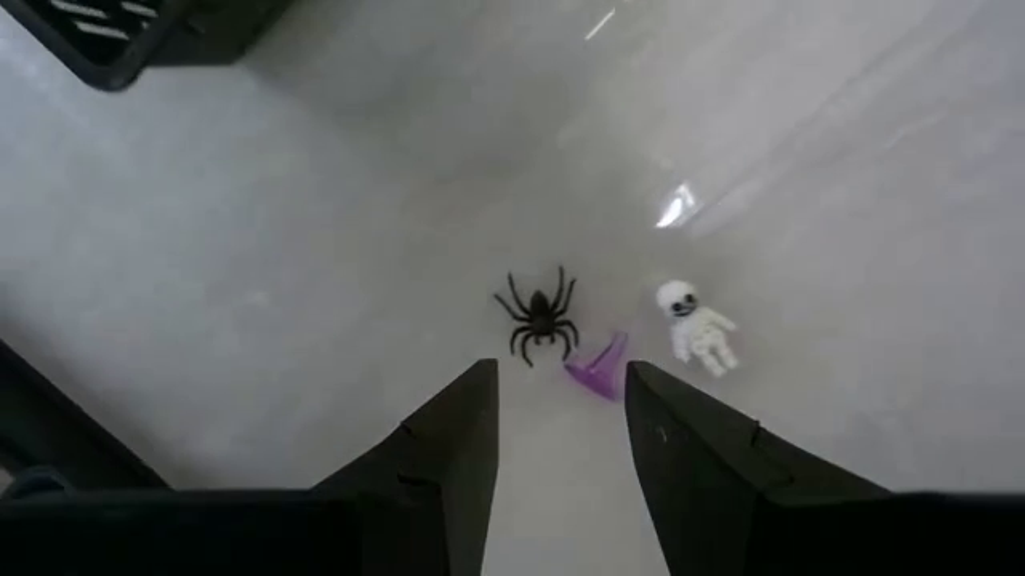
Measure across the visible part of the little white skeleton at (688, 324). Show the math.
Real size ≈ 3.6 cm
Edge pixels: (655, 293), (734, 368)
Size in pixels = √((734 - 655)² + (368 - 293)²) = 109 px
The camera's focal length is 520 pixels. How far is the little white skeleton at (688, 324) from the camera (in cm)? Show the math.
Distance from the camera = focal length · real size / size in pixels = 520 · 3.6 / 109 = 17.2 cm
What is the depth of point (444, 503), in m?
0.06
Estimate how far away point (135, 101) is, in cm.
16.9
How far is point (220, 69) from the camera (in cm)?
16.7
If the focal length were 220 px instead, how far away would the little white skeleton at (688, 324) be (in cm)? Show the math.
Distance from the camera = focal length · real size / size in pixels = 220 · 3.6 / 109 = 7.3 cm
